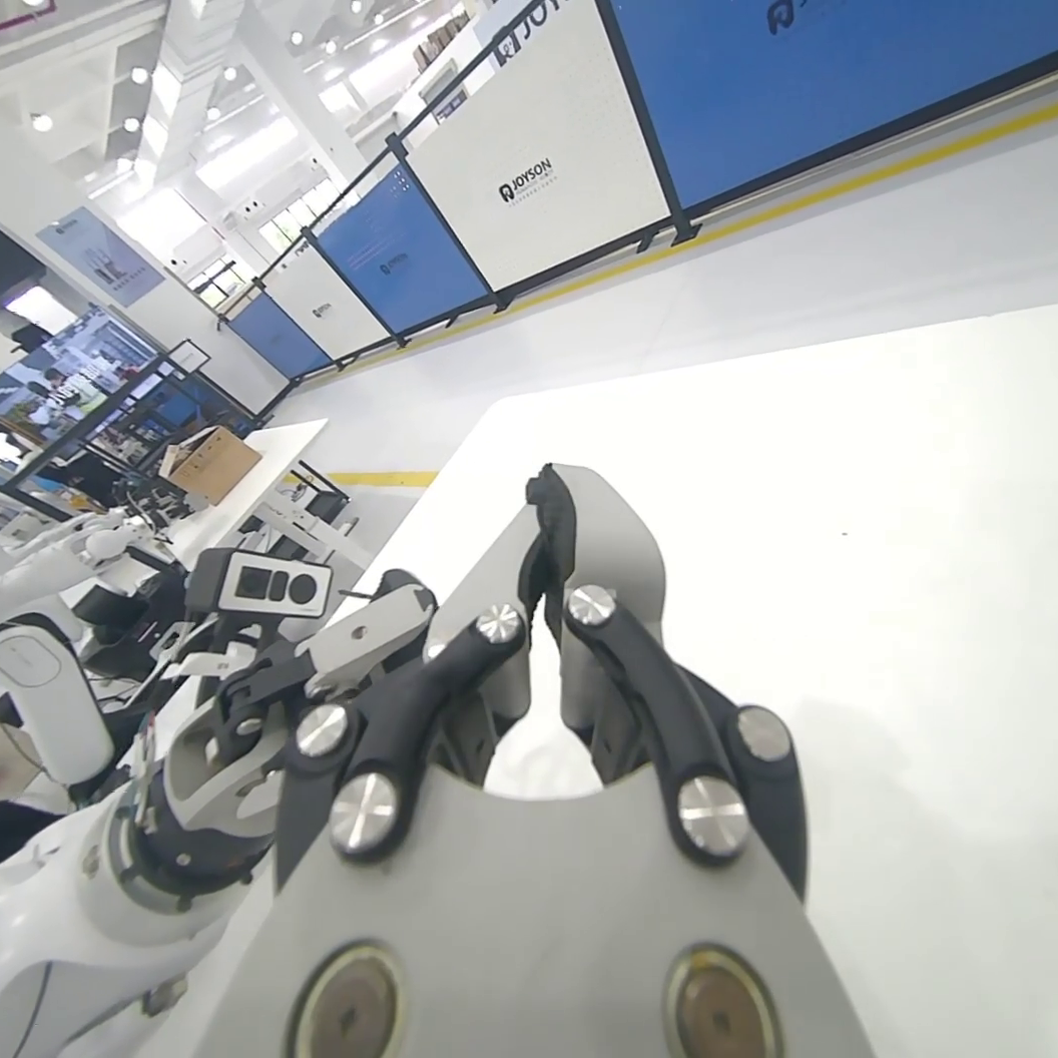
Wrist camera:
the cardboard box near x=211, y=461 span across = 0.2m
